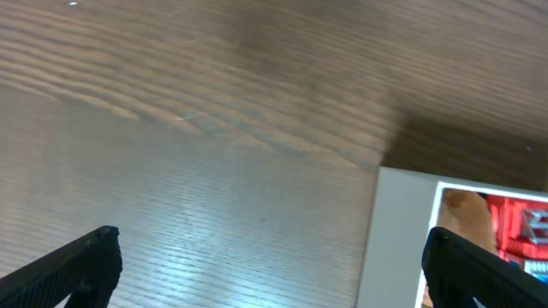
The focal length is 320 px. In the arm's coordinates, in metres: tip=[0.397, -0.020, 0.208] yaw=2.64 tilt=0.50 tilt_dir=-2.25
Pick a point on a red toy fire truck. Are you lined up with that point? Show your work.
Red toy fire truck: pixel (526, 220)
Where the gripper would land: (245, 174)
Gap right in the image ≈ 0.239 m
Gap up in the image ≈ -0.033 m
Image right, in the arm's axes = (cos(yaw), sin(yaw)) = (cos(2.64), sin(2.64)) = (-0.877, 0.481)
Image up, in the arm's axes = (-sin(yaw), cos(yaw)) = (-0.481, -0.877)
Move = gap right × image right + gap up × image up = 0.239 × (-0.877, 0.481) + (-0.033) × (-0.481, -0.877) = (-0.194, 0.144) m
New position = tip + move = (0.397, -0.020) + (-0.194, 0.144) = (0.203, 0.124) m
Distance to move = √((-0.194)² + 0.144²) = 0.242 m
Lined up (within 0.02 m)? 0.242 ≥ 0.02, so no
